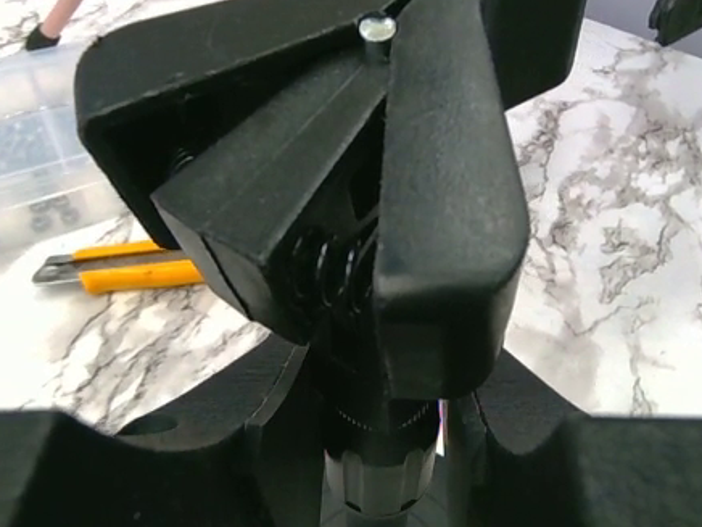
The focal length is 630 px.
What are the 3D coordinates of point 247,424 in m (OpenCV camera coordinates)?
(-0.012, 0.019, 0.076)

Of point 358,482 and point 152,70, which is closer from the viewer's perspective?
point 152,70

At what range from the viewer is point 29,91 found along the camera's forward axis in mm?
405

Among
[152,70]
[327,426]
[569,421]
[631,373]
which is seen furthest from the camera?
[631,373]

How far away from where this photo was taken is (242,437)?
0.239 ft

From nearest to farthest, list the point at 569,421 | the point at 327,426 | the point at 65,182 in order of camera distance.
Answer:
1. the point at 569,421
2. the point at 327,426
3. the point at 65,182

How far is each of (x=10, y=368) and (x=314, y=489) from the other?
26.6cm

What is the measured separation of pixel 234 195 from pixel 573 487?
0.168 feet

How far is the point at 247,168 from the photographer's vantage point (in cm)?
7.8

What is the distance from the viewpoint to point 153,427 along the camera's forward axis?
0.244ft

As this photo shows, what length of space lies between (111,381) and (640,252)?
315mm

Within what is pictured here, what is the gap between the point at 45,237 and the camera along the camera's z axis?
384mm

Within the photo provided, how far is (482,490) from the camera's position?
0.06 m

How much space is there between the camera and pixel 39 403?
31.8cm

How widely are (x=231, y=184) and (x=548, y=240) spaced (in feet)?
1.14

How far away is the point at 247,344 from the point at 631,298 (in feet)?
0.73

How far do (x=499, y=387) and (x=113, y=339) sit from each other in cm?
29.3

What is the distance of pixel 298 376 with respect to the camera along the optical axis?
0.10 m

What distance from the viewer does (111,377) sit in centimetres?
32.8

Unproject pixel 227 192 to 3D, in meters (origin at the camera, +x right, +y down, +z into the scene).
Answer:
(-0.014, -0.009, 0.077)

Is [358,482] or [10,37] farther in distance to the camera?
[10,37]

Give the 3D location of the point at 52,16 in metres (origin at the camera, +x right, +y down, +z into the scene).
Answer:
(-0.220, -0.183, 0.478)
